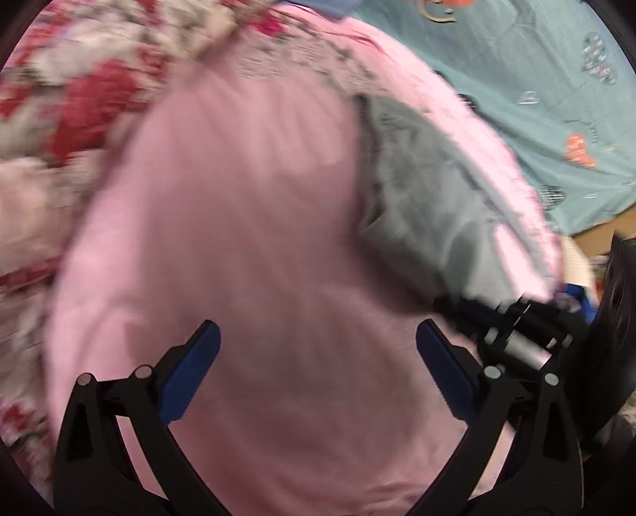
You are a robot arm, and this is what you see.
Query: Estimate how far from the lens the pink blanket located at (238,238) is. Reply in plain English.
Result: The depth of the pink blanket located at (238,238) is 14.5 cm.
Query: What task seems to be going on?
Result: The robot seems to be handling or tidying cloth items on a bed.
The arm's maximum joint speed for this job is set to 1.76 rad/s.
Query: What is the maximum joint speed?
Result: 1.76 rad/s
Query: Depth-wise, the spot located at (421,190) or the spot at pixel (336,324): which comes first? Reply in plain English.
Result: In this photo, of the spot located at (421,190) and the spot at pixel (336,324), the one closer to the camera is the spot at pixel (336,324).
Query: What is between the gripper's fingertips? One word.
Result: Nothing
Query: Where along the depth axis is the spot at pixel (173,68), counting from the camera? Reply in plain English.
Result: Looking through the camera, the spot at pixel (173,68) is about 12.2 cm away.
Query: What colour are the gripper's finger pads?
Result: Dark blue
